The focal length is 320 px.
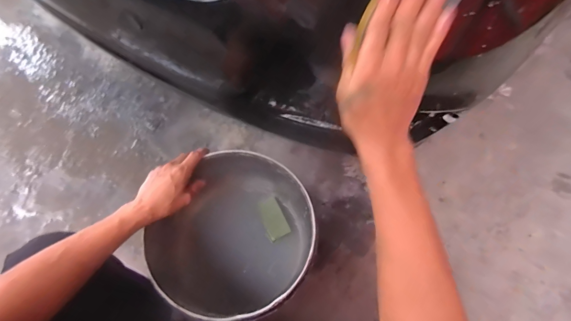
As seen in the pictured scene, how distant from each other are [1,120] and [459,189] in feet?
4.833

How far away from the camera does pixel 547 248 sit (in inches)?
36.66

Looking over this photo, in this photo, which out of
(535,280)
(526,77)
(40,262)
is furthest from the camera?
(526,77)

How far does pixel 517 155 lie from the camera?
40.23 inches

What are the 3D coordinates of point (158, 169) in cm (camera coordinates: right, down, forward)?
(-22.5, 1.6, 57.3)

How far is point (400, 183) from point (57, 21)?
137.4 cm

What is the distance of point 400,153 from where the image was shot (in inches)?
13.45

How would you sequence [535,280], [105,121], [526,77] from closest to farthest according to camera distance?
[535,280], [105,121], [526,77]

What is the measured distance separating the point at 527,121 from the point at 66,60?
1.667 meters

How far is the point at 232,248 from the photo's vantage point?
2.347 ft

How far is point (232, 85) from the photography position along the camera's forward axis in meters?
0.586

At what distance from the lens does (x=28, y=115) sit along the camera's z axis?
3.455 ft

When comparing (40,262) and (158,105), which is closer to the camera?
(40,262)

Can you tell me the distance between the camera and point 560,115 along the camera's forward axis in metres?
1.121

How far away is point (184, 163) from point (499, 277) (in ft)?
2.984

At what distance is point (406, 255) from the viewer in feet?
1.098

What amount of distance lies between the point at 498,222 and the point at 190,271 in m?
0.847

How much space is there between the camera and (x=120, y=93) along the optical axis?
1081 mm

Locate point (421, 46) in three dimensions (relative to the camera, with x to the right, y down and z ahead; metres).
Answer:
(0.139, -0.117, 0.319)

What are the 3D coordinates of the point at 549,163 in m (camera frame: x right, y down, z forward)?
(0.848, 0.009, 0.982)

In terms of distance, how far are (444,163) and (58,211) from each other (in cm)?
118.8

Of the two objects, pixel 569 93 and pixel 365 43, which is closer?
pixel 365 43

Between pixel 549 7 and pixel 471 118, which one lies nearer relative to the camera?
pixel 549 7
